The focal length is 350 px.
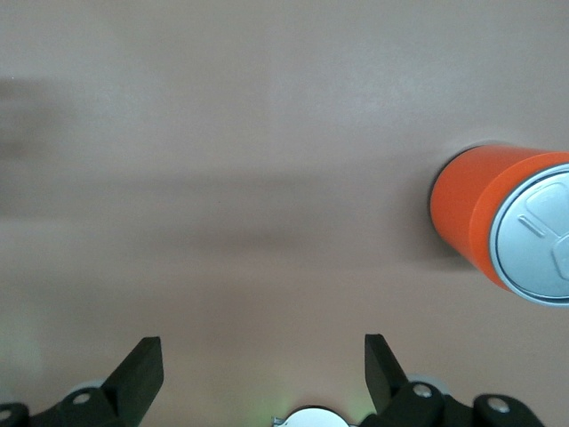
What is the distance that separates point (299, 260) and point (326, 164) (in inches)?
7.16

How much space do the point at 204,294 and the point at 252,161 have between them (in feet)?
0.92

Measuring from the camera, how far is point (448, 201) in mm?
497

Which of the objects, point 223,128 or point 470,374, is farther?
point 470,374

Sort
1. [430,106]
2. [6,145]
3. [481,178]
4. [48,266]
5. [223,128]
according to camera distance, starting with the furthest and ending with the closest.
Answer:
1. [48,266]
2. [6,145]
3. [223,128]
4. [430,106]
5. [481,178]

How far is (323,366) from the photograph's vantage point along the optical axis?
0.68 m

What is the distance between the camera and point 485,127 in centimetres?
54.1

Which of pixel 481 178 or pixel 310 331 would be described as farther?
pixel 310 331

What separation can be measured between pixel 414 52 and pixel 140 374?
0.56m

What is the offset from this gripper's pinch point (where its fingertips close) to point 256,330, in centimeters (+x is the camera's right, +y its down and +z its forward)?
(-4.9, 16.9, 51.8)

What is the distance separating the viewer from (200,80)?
0.57 meters

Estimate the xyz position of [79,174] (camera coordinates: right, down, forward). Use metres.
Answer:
(-0.388, -0.075, 0.640)

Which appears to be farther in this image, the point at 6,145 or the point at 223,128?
the point at 6,145

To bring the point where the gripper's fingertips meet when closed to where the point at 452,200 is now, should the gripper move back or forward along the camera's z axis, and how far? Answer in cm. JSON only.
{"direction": "forward", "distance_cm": 31.9}

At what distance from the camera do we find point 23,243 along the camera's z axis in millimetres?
690

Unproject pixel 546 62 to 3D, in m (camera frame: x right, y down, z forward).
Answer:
(0.388, -0.227, 0.510)

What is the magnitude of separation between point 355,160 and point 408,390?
0.50 meters

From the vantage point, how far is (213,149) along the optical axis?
600 mm

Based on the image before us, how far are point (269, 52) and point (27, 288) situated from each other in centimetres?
68.8

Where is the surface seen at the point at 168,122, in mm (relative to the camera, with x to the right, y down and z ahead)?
(-206, -161, 597)

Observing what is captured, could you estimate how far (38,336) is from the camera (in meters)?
0.75

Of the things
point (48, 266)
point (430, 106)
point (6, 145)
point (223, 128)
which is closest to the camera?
point (430, 106)

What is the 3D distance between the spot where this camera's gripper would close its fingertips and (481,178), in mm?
387

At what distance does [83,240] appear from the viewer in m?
0.67

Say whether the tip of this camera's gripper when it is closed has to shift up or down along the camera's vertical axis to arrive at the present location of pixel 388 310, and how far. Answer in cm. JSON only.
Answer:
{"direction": "down", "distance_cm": 11.7}

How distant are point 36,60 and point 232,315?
1.900 ft

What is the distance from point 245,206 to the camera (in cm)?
62.0
